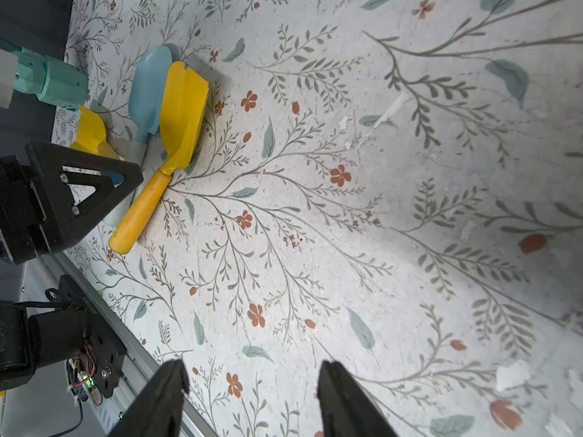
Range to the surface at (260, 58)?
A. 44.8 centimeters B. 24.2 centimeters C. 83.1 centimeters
B. 24.2 centimeters
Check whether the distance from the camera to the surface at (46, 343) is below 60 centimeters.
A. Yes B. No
A. Yes
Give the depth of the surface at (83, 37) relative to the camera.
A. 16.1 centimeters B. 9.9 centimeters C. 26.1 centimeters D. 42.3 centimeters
D. 42.3 centimeters
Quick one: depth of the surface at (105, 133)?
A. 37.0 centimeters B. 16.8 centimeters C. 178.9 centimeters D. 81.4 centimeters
A. 37.0 centimeters
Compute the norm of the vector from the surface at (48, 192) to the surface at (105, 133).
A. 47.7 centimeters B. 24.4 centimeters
B. 24.4 centimeters
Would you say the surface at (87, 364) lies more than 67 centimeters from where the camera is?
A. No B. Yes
A. No
